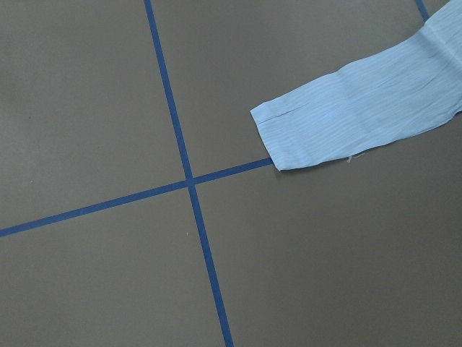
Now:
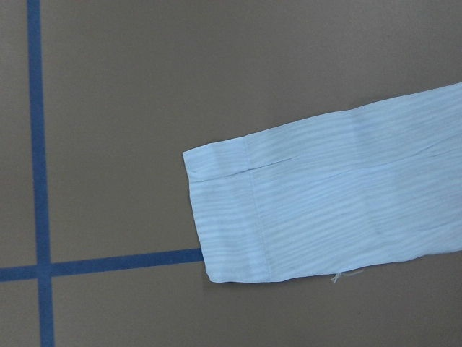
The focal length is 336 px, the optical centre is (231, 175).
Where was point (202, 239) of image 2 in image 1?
[270, 151]
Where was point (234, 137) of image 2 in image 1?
[276, 97]
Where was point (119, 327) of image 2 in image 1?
[235, 204]
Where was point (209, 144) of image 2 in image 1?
[263, 103]
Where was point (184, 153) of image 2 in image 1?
[251, 111]
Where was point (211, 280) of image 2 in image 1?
[279, 170]
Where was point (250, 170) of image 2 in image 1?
[288, 112]
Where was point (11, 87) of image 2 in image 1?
[157, 96]
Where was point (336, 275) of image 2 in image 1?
[349, 158]
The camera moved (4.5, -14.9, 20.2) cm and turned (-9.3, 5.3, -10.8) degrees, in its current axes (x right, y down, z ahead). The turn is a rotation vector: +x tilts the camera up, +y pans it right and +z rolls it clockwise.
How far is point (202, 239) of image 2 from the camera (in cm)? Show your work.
Match in image 1: (270, 151)
Lens distortion: small
Without the rotation = (270, 151) rotated by (9.3, -5.3, 10.8) degrees = (248, 101)
Disparity in y = 101 - 239 = -138 px
Pixels from centre = 101 - 175 = -74 px
Depth = (focal length · move down - pixels from centre · move ahead) / disparity = (336 · (-14.9) - (-74) · 20.2) / (-138) = (-5006.4 - (-1494.8)) / (-138) = -3511.6 / (-138) = 25.4 cm
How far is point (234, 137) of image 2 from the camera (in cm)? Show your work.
Match in image 1: (276, 97)
Lens distortion: small
Without the rotation = (276, 97) rotated by (9.3, -5.3, 10.8) degrees = (266, 46)
Disparity in y = 46 - 137 = -91 px
Pixels from centre = 46 - 175 = -129 px
Depth = (focal length · move down - pixels from centre · move ahead) / disparity = (336 · (-14.9) - (-129) · 20.2) / (-91) = (-5006.4 - (-2605.8)) / (-91) = -2400.6 / (-91) = 26.4 cm
